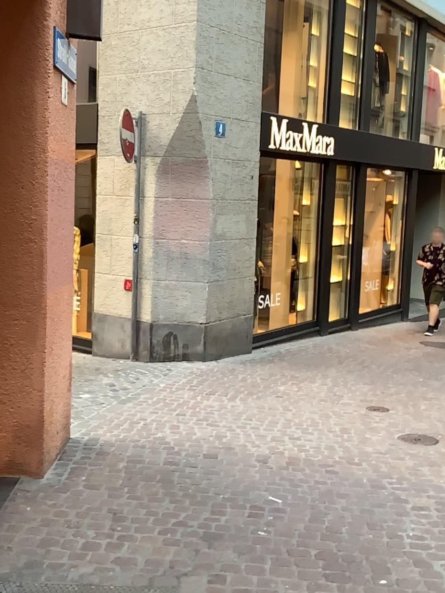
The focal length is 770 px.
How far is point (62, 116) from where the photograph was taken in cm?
436

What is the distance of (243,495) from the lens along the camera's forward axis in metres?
4.20

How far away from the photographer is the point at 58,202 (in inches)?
178

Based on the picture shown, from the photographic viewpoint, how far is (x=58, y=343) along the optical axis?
4.74m

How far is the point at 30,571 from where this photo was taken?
3.14 m

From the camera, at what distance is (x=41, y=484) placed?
4162mm

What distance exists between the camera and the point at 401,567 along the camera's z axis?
11.1 ft

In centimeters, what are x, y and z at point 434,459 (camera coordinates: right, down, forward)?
(136, 104, 503)

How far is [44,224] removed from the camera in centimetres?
430

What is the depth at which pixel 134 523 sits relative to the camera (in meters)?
3.70
